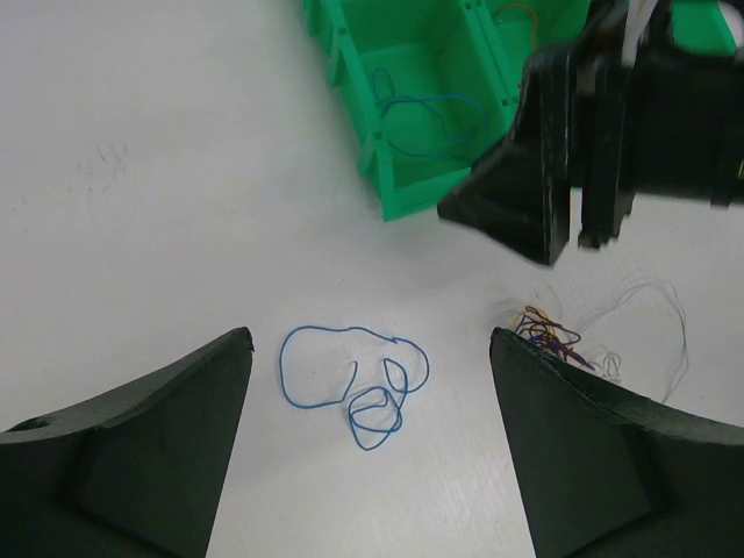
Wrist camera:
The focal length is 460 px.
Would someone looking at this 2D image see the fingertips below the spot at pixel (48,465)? No.
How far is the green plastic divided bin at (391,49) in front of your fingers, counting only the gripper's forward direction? Approx. 37.8 cm.
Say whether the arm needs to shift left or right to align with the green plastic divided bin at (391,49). Right.
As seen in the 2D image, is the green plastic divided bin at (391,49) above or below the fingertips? Above.
